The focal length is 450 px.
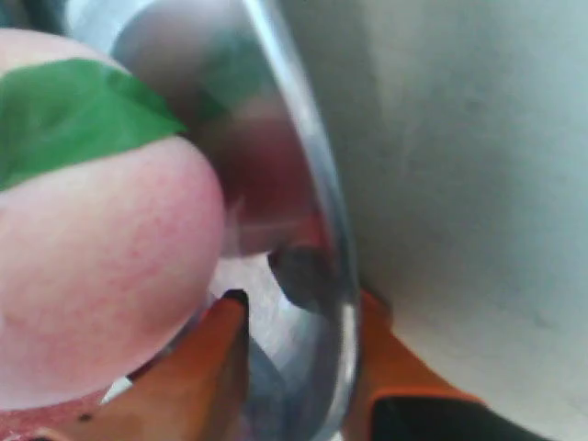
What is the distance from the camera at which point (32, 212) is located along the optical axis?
6.9 centimetres

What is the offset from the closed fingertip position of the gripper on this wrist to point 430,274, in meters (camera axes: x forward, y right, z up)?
(-0.026, 0.029, 0.017)

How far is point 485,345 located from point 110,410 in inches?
2.83

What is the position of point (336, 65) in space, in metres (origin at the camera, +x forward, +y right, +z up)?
(0.085, 0.008, 0.026)

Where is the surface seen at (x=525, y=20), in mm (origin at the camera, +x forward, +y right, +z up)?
(63, 32, 25)

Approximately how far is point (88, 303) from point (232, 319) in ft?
0.10

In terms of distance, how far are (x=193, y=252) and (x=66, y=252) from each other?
0.074ft

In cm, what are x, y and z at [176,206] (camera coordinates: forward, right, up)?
(8.3, -2.1, -0.1)

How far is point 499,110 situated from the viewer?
7.0 cm

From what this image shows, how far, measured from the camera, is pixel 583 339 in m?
0.08

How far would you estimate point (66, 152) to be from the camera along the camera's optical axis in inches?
2.88

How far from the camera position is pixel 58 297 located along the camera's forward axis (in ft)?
0.24

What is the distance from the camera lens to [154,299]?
0.08 m

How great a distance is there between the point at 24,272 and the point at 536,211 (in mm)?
80

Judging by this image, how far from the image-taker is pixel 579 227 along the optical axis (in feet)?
0.23

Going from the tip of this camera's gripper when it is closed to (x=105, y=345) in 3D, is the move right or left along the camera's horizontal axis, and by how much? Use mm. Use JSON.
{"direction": "left", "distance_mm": 32}

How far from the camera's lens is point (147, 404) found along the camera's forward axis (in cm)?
6.7

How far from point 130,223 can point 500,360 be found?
0.08 metres

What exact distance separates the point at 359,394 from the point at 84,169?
2.49 inches

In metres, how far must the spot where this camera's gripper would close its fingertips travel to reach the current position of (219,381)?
0.04

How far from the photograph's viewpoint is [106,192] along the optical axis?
2.95 inches
